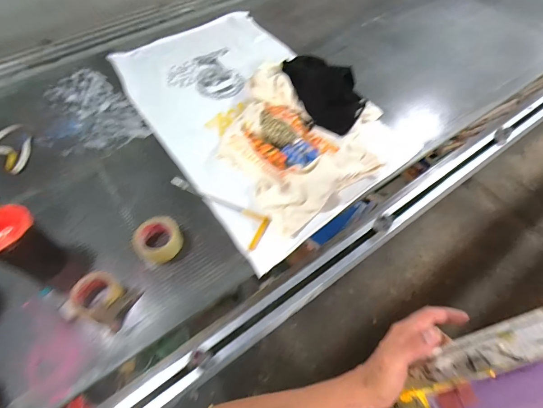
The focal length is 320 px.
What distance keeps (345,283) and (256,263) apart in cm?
82.8

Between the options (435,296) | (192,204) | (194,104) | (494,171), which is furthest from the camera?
(494,171)

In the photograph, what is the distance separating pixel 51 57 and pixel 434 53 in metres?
1.338

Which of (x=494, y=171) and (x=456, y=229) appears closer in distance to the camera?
(x=456, y=229)

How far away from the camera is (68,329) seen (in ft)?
2.134

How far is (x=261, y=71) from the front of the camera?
111.8cm

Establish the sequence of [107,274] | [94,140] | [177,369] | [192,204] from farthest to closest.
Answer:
[94,140], [192,204], [107,274], [177,369]

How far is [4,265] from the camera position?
645 millimetres

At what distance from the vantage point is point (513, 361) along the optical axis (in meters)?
0.341

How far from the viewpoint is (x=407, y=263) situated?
1.534 metres

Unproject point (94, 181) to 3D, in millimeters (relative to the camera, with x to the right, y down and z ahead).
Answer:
(-474, -61, 870)

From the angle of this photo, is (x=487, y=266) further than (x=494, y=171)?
No

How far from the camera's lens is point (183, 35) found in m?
1.279

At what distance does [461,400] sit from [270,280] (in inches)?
17.22

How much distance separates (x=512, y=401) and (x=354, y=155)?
65.4cm

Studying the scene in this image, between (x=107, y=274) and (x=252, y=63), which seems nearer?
(x=107, y=274)

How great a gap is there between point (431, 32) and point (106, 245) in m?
1.395

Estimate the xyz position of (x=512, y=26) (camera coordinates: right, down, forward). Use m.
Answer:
(0.922, -0.678, 1.241)

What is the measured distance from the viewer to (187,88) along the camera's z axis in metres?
1.124

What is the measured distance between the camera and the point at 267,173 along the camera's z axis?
880mm

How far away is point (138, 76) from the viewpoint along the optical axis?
111.1cm

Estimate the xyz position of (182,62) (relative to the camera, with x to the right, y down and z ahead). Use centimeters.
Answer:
(-32.5, -51.4, 118.2)

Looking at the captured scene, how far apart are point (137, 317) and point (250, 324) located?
0.244 metres
